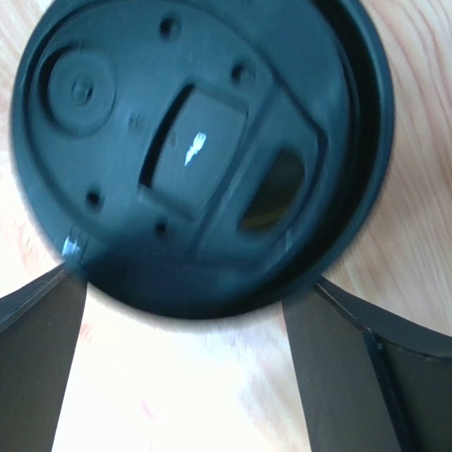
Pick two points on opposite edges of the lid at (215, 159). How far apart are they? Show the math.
Physical span ≈ 7.9 cm
Edge pixels: (16, 159), (387, 159)
Span in pixels = 387 − 16 = 371 px
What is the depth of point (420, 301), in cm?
16.3
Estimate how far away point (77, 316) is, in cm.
14.3
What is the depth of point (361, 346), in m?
0.080
